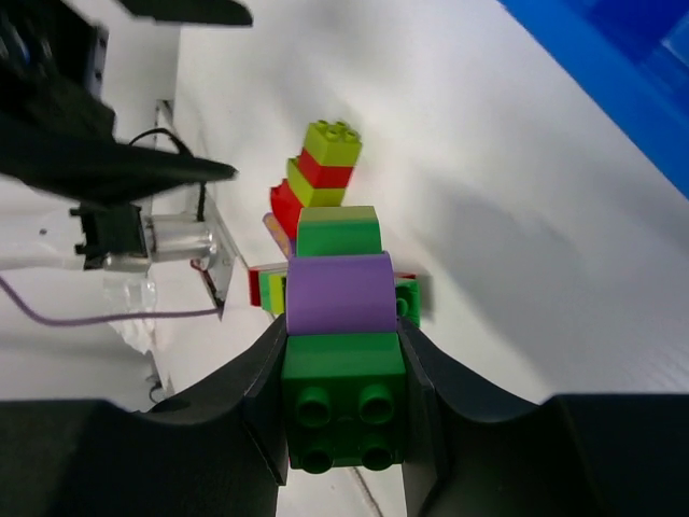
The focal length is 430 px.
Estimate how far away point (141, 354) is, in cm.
131.5
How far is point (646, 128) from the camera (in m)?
0.10
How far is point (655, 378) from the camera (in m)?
0.18
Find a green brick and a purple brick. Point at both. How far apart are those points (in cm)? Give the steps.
Green brick: at (342, 379), depth ≈ 10.2 cm
Purple brick: at (338, 295), depth ≈ 12.2 cm
Offset in the image plane ≈ 1.9 cm
Depth offset = 12.2 − 10.2 = 2.0 cm
Total distance = √(offset in the image plane² + depth offset²) = √(1.9² + 2.0²) = 2.8 cm
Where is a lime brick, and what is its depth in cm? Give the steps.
Position in the image: (334, 144)
Edges: (304, 142), (362, 145)
Apparent span = √((362 − 304)² + (145 − 142)²) = 58 px
Physical span ≈ 4.4 cm
Distance = focal length × physical span ÷ apparent span = 430 × 4.4 ÷ 58 = 32.6 cm
